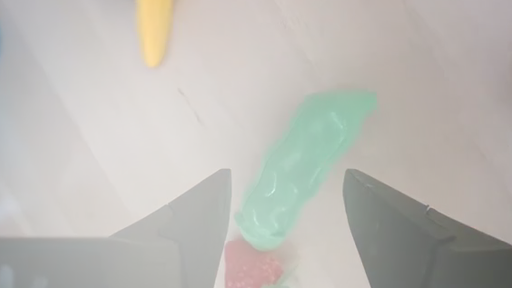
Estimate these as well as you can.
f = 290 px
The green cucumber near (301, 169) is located 1 centimetre from the end effector's fingertips.
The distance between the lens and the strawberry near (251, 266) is 14 centimetres.
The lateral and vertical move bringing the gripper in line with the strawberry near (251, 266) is 2 centimetres left and 5 centimetres down.
